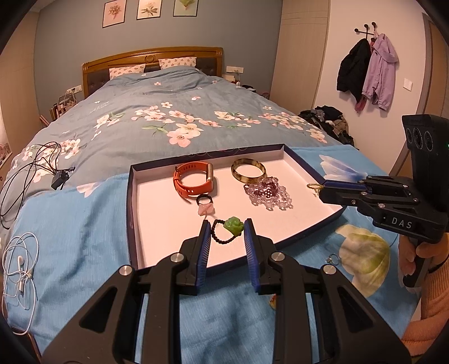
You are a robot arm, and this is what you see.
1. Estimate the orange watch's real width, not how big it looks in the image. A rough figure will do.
6 centimeters
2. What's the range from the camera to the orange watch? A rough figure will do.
23 centimeters
